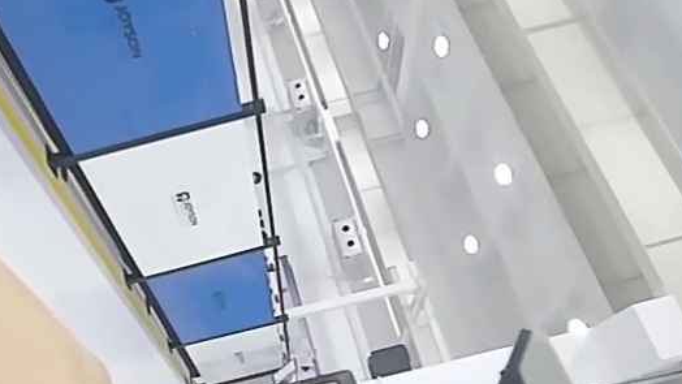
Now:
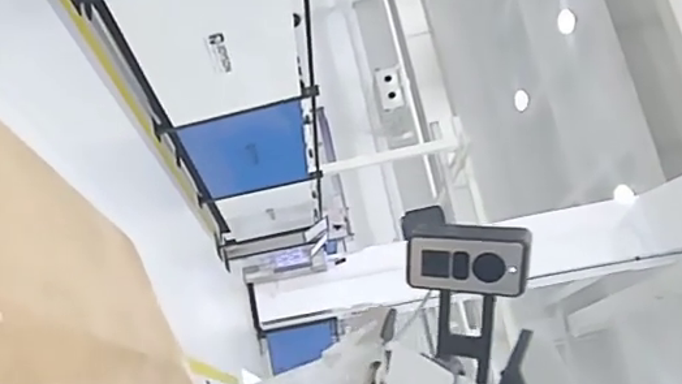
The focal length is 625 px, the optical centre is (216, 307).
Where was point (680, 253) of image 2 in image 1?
[637, 381]
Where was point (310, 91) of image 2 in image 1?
[272, 241]
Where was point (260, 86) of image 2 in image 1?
[225, 238]
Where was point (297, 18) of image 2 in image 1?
[257, 176]
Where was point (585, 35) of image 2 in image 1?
[521, 186]
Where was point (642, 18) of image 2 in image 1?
[570, 170]
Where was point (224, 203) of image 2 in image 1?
[194, 348]
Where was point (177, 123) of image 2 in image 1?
[147, 272]
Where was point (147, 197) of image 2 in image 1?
[120, 342]
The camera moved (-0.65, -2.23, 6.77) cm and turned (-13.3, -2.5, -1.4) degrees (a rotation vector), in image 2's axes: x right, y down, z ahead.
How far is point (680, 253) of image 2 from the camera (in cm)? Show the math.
Same point in image 1: (637, 381)
Lens distortion: too large to triangulate
Depth ≈ 486.2 cm
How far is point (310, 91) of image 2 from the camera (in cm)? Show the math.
Same point in image 1: (272, 241)
Lens distortion: small
Without the rotation = (272, 241) rotated by (13.3, 2.5, 1.4) degrees = (307, 89)
Parallax in x = 307 − 310 = -3 px, too small to triangulate
Depth ≈ 393.2 cm
